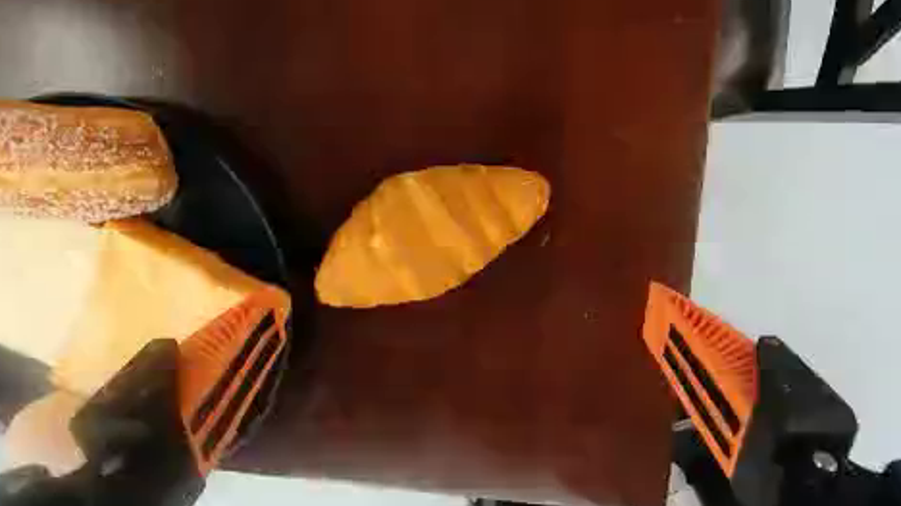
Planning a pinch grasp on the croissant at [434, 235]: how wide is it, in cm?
6.7 centimeters.
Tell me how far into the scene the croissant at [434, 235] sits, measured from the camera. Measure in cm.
23.3 centimeters.
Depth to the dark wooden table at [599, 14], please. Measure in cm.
24.5 centimeters.
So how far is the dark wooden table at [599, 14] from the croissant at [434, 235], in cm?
14.7 centimeters.
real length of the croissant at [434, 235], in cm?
11.4 centimeters.
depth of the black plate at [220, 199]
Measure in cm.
27.8 centimeters.
